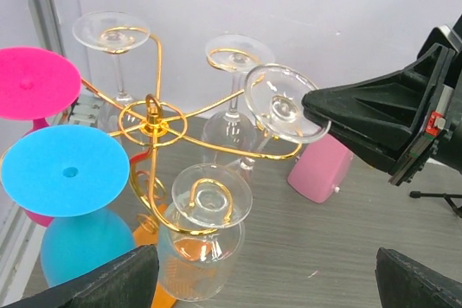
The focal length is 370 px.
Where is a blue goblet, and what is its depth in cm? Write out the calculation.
Pixel: (65, 169)
Edge pixels: (36, 213), (129, 171)
Size in the image = sqrt((129 - 36)^2 + (213 - 171)^2) = 102 px
True size ≈ 6.0 cm
Distance = focal length * true size / size in the image = 370 * 6.0 / 102 = 21.8 cm
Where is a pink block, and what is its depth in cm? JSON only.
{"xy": [317, 175], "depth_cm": 68.9}
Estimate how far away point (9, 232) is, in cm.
58.9
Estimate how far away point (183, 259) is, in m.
0.28
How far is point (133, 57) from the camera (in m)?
0.69
